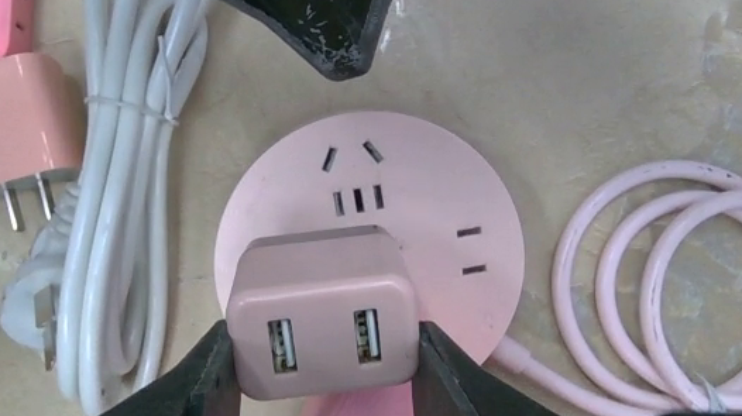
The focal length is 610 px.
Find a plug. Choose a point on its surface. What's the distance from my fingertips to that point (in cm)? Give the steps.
Where the fingertips would meet: at (330, 329), depth ≈ 14.8 cm
Plug: at (320, 303), depth ≈ 12.6 cm
Forward = object depth − fingertip depth = 12.6 − 14.8 = -2.2 cm
Right of the fingertips ≈ -0.2 cm
Down from the fingertips ≈ -0.9 cm
Distance = √(forward² + right² + down²) = √((-2.2)² + (-0.2)² + (-0.9)²) = 2.4 cm
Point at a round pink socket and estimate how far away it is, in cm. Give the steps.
Pixel: (370, 167)
Opposite edges: (233, 193), (524, 256)
Size in the image = √((524 − 233)² + (256 − 193)²) = 298 px
Real size ≈ 9.5 cm
Depth = focal length × real size ÷ size in the image = 610 × 9.5 ÷ 298 = 19.4 cm
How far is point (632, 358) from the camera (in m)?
0.227
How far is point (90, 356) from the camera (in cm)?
18.8
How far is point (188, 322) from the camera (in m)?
0.232
